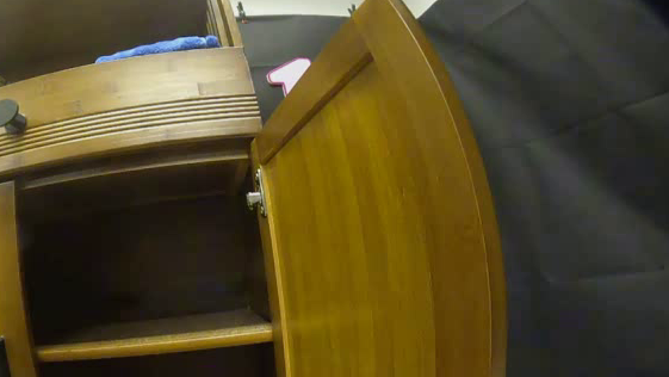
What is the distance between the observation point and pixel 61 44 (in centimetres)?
70.1

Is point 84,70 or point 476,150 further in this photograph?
point 84,70

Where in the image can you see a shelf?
(149, 334)

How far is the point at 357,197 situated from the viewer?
217mm

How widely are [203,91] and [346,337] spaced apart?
0.349 meters

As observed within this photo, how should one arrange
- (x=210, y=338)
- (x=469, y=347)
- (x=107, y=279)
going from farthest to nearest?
(x=107, y=279) > (x=210, y=338) > (x=469, y=347)

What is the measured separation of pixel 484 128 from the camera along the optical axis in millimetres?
1094

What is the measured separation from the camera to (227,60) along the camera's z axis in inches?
18.08

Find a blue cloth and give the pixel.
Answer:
[161,47]

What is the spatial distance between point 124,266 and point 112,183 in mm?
324

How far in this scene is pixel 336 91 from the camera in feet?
0.743

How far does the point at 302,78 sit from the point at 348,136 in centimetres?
7.4

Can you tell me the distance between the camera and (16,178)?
0.329 m

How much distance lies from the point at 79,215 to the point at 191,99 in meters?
0.423

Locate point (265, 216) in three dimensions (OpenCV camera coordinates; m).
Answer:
(-0.070, 0.032, 0.380)

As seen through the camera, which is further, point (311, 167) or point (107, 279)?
point (107, 279)

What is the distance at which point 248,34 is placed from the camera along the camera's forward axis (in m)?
1.112

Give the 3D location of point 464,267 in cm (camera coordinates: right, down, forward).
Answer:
(5.0, 2.9, 13.7)

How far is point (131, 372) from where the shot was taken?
1.962 feet
